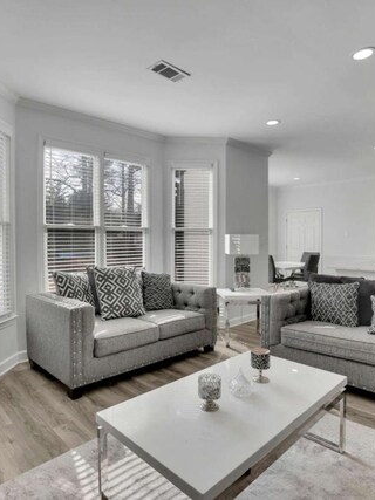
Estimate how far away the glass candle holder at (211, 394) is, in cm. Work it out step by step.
Edge pixels: (209, 373), (209, 411)
Real size ≈ 19.3 cm
Size in pixels = 411 − 373 = 38 px
Focal length ≈ 340 px
Depth = focal length × real size ÷ size in pixels = 340 × 19.3 ÷ 38 = 172.7 cm
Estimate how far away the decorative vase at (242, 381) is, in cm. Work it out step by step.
Edge pixels: (240, 367), (240, 398)
Real size ≈ 16.4 cm
Size in pixels = 398 − 367 = 31 px
Depth = focal length × real size ÷ size in pixels = 340 × 16.4 ÷ 31 = 179.9 cm
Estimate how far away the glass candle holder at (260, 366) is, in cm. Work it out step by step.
Edge pixels: (260, 347), (260, 383)
Real size ≈ 21.1 cm
Size in pixels = 383 − 347 = 36 px
Depth = focal length × real size ÷ size in pixels = 340 × 21.1 ÷ 36 = 199.3 cm
